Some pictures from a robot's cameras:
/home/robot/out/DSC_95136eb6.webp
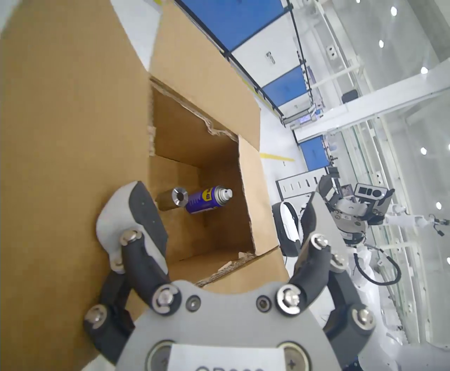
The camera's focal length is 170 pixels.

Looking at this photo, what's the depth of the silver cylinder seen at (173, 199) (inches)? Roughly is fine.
12 inches.
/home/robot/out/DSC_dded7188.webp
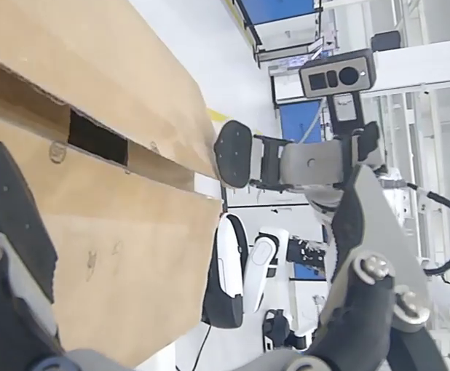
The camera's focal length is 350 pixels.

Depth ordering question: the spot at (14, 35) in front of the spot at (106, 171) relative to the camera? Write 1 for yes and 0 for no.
1
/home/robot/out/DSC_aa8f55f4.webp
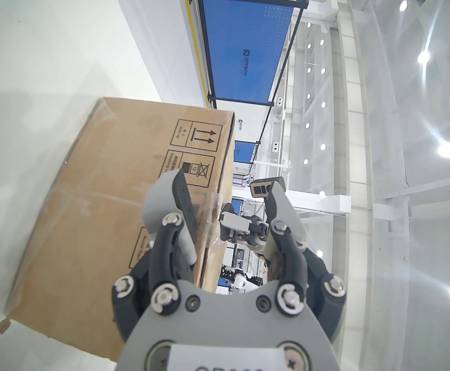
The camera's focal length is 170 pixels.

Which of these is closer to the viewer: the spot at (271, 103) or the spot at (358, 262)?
The spot at (271, 103).
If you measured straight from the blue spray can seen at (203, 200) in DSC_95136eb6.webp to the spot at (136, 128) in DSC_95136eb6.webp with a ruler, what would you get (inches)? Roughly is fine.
8 inches.
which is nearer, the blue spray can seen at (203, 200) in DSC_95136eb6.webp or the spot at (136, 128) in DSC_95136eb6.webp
The spot at (136, 128) in DSC_95136eb6.webp.
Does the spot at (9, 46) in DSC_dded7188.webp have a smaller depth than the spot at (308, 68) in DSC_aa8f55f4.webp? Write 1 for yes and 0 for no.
1
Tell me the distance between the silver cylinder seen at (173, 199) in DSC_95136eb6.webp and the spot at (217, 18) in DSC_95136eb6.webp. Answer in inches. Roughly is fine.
106 inches.
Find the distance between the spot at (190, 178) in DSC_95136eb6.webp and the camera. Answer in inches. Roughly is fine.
17 inches.
